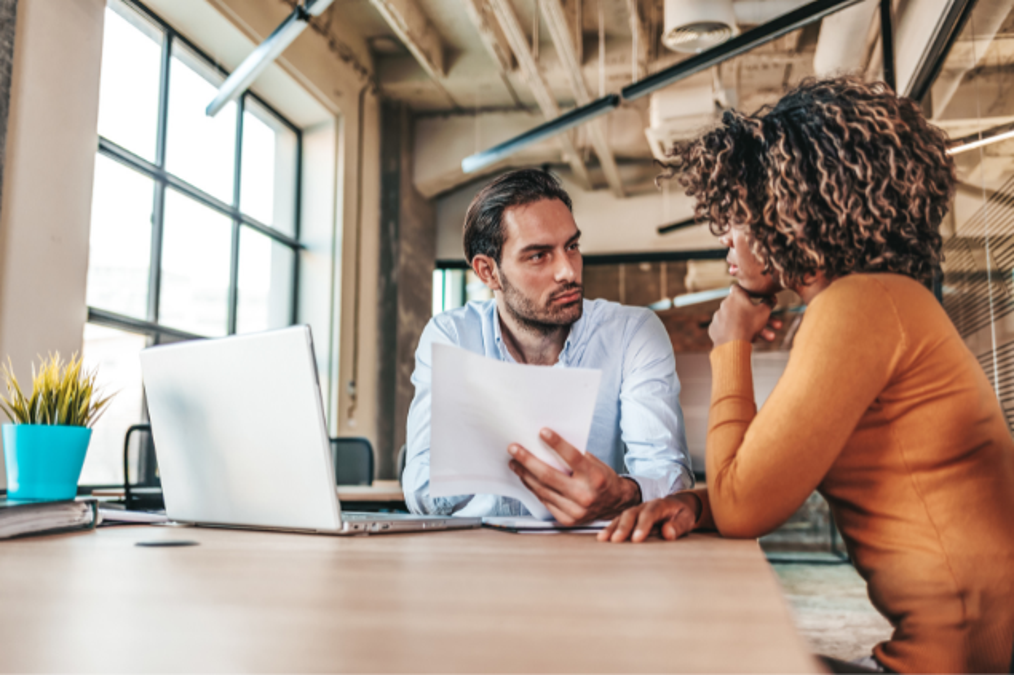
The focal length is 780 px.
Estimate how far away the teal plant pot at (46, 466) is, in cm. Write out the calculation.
Edges: (2, 433), (91, 432)
Real size ≈ 15.5 cm
Size in pixels = √((91 − 2)² + (433 − 432)²) = 89 px
Depth = focal length × real size ÷ size in pixels = 780 × 15.5 ÷ 89 = 135.8 cm
